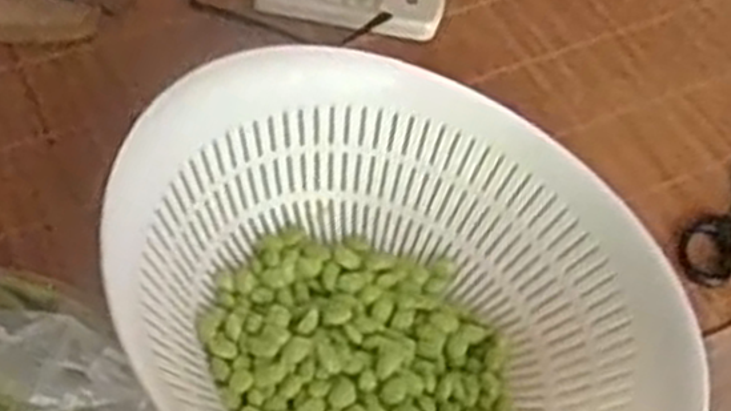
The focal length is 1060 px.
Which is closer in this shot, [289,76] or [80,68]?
[289,76]

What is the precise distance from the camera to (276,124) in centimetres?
56.9

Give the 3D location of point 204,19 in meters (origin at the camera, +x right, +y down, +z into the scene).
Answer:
(-0.104, -0.120, 0.679)

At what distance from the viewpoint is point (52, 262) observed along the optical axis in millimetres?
569

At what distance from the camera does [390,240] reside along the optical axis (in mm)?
601

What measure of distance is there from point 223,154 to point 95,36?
0.562ft

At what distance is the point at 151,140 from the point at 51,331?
111 millimetres

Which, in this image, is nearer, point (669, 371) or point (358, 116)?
point (669, 371)

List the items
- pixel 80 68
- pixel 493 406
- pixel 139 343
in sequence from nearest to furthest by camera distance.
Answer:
pixel 139 343 < pixel 493 406 < pixel 80 68

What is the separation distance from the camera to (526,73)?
0.706m

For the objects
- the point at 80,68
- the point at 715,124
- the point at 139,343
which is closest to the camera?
the point at 139,343

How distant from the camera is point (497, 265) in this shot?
584 millimetres

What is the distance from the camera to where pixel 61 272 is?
565 mm

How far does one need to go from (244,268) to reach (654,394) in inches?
8.37

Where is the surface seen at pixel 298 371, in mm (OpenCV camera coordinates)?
(-33, 82, 524)

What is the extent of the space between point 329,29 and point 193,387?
0.942 ft

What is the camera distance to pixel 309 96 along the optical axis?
0.571 m

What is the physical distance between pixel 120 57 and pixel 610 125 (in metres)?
0.312

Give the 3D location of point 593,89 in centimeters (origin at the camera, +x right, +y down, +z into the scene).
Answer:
(14.5, -7.5, 71.4)

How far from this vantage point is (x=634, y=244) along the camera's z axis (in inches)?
21.26

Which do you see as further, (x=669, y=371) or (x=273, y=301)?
(x=273, y=301)

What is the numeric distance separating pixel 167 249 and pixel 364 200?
4.87 inches

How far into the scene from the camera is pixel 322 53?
0.563m
